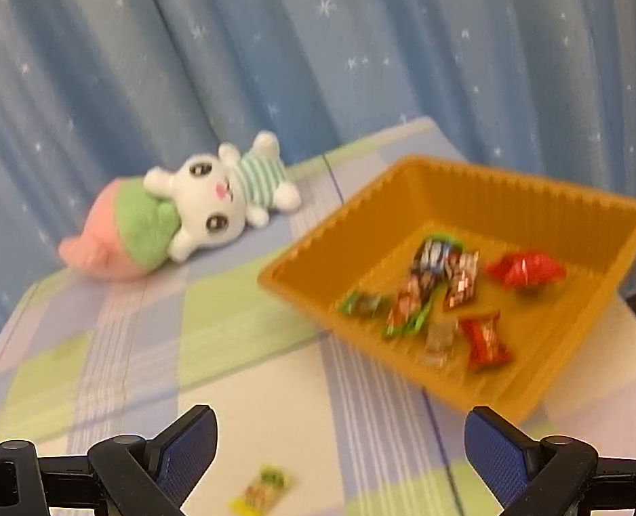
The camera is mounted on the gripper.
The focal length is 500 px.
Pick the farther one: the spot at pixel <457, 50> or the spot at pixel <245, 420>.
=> The spot at pixel <457, 50> is deeper.
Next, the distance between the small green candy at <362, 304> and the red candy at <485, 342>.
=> ~12.3 cm
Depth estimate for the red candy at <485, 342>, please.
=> I'd estimate 35.1 cm.
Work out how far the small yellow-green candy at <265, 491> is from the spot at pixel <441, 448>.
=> Best guess: 12.7 cm.
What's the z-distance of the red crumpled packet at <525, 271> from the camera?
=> 36.3 cm.
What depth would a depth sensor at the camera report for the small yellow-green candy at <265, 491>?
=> 33.1 cm.
